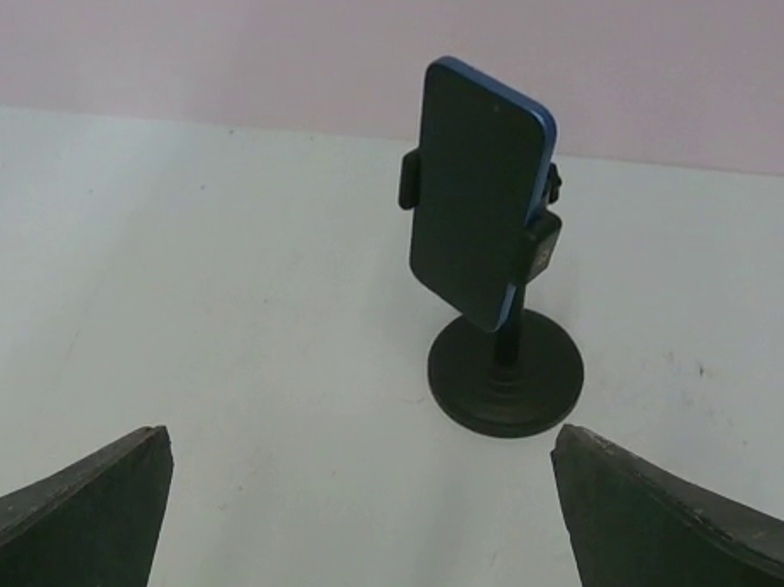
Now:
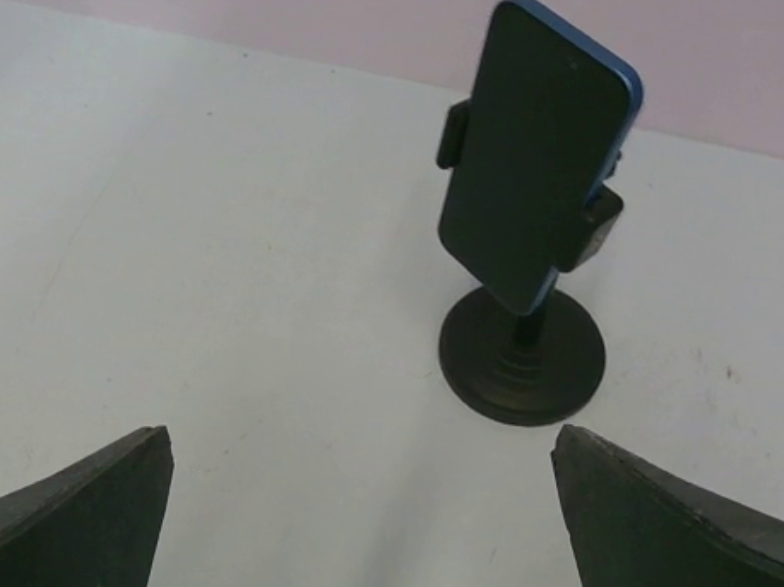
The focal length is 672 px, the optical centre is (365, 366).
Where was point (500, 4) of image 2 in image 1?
[430, 66]
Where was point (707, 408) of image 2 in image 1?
[684, 404]
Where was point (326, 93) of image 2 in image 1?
[307, 158]
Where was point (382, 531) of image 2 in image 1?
[389, 546]
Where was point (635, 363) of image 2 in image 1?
[612, 371]
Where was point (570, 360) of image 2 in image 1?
[550, 373]
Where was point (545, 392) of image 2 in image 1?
[529, 405]
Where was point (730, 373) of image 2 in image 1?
[702, 371]
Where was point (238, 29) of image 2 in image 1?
[223, 110]
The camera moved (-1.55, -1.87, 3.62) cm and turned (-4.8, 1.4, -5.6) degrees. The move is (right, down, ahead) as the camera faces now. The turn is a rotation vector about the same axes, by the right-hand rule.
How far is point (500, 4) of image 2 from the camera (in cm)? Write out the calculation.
Match in image 1: (430, 66)
Lens distortion: small
Corrected for the turn = (430, 66) rotated by (4.8, -1.4, 5.6) degrees = (449, 4)
Parallax in x = 449 − 500 = -51 px
Pixels from centre = 449 − 365 = 84 px
Depth = (focal length × move right − pixels from centre × move ahead) / parallax = (672 × (-1.55) − 84 × 3.62) / (-51) = (-1041.6 − 304.08) / (-51) = -1345.68 / (-51) = 26.4 cm
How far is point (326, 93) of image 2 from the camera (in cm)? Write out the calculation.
Match in image 1: (307, 158)
Lens distortion: small
Corrected for the turn = (307, 158) rotated by (4.8, -1.4, 5.6) degrees = (312, 88)
Parallax in x = 312 − 326 = -14 px
Pixels from centre = 312 − 365 = -53 px
Depth = (focal length × move right − pixels from centre × move ahead) / parallax = (672 × (-1.55) − (-53) × 3.62) / (-14) = (-1041.6 − (-191.86)) / (-14) = -849.74 / (-14) = 60.7 cm
